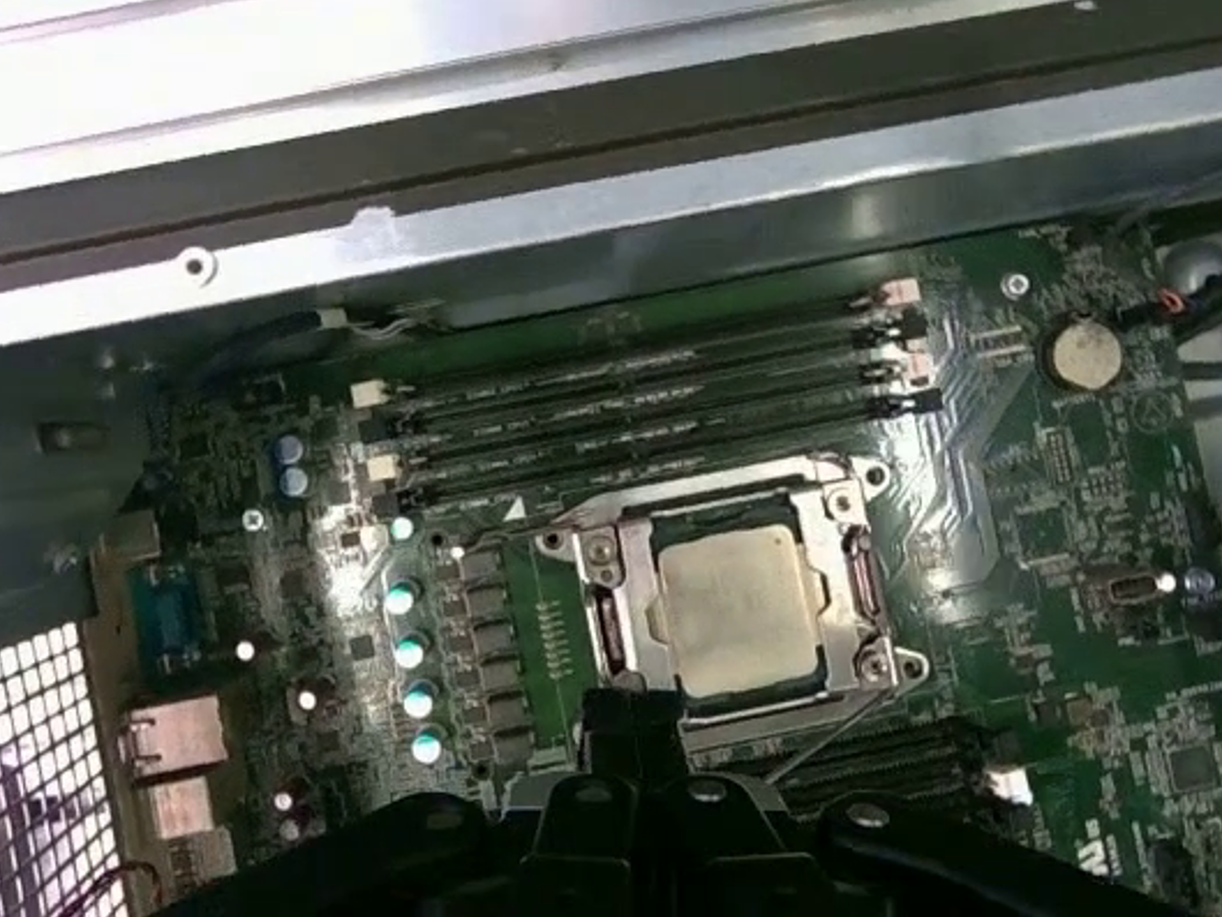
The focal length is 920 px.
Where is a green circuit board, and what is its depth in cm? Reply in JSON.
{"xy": [1040, 495], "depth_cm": 26.4}
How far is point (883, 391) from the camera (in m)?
0.261
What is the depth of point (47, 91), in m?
0.287
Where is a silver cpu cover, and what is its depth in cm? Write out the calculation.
Pixel: (756, 620)
Edges: (592, 633), (876, 577)
Size in the image = sqrt((876 - 592)**2 + (633 - 577)**2) = 289 px
True size ~ 8.0 cm
Distance = focal length * true size / size in the image = 920 * 8.0 / 289 = 25.5 cm
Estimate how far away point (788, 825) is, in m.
0.109
